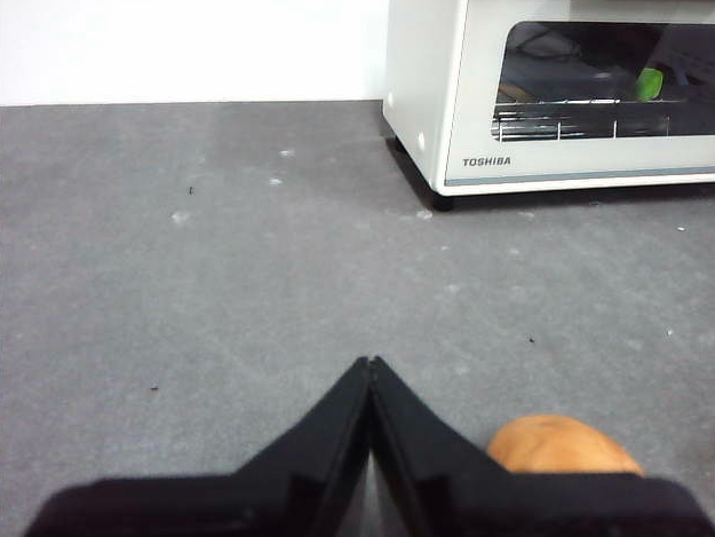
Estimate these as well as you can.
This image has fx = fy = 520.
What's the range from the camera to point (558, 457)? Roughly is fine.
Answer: Depth: 7 in.
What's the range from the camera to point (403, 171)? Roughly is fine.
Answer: Depth: 21 in.
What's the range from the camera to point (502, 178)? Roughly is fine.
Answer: Depth: 17 in.
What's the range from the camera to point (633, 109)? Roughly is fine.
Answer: Depth: 17 in.
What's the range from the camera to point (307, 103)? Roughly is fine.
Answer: Depth: 28 in.
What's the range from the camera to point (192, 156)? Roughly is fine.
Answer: Depth: 22 in.
